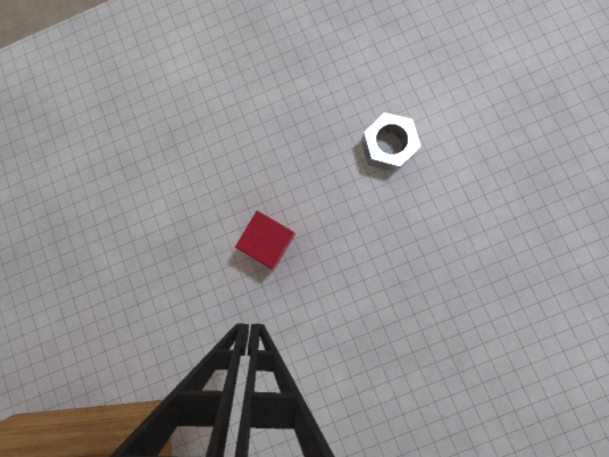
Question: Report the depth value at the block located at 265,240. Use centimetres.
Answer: 22.0 cm or so.

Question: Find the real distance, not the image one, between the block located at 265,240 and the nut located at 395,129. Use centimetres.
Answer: The distance is about 11.5 cm.

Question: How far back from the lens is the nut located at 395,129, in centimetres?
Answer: I'd estimate 24.2 cm.

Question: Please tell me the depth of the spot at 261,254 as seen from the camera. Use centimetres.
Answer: The camera is 21.9 cm from the spot at 261,254.

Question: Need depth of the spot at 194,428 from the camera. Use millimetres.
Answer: Close to 239 mm.

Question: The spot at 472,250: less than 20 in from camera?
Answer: Yes.

